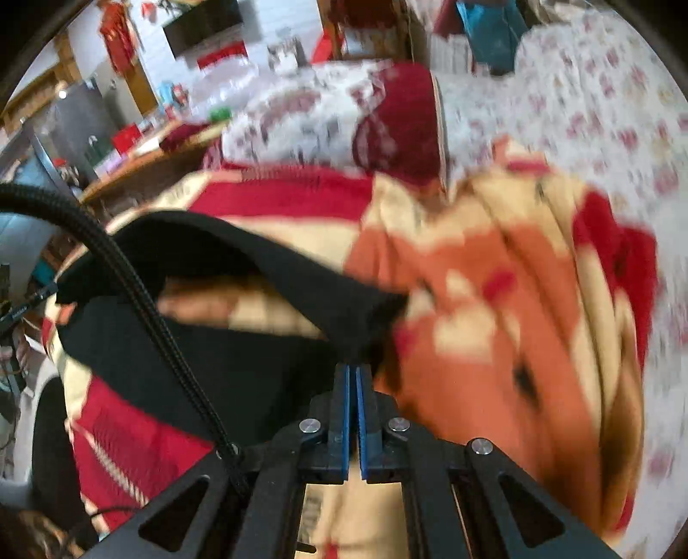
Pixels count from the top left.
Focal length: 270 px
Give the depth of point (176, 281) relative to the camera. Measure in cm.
28.2 cm from the camera.
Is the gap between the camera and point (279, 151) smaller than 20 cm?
nope
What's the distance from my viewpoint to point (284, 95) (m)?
Somewhere near 0.415 m.
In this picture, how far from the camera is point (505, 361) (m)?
0.112 m, roughly.
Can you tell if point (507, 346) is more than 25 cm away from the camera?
nope
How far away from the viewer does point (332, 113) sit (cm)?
Depth: 36.7 cm.
